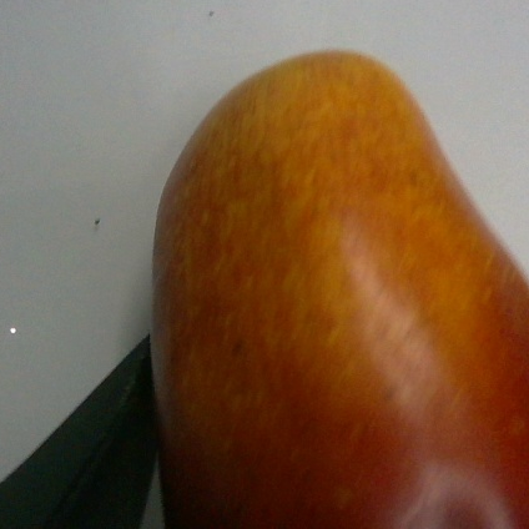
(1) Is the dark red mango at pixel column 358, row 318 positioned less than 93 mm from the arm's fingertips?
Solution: Yep.
